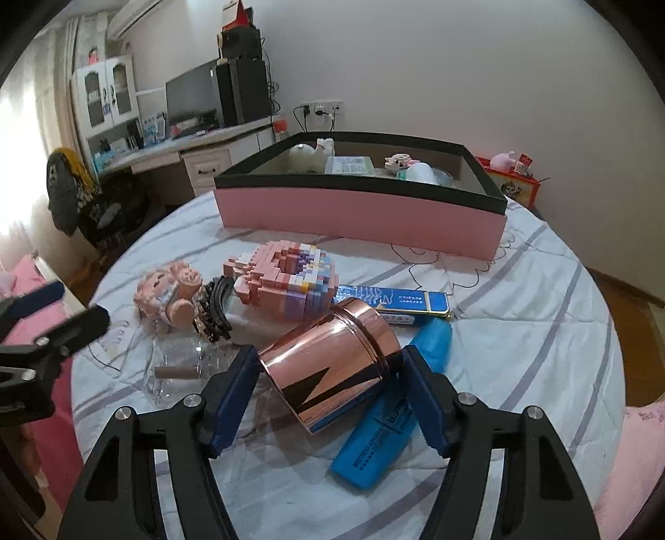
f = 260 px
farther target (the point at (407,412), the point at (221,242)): point at (221,242)
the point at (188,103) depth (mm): 1146
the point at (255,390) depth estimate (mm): 124
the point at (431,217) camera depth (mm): 191
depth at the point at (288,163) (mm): 371
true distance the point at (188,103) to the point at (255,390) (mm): 1792
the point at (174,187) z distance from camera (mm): 1920
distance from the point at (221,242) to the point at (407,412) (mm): 219
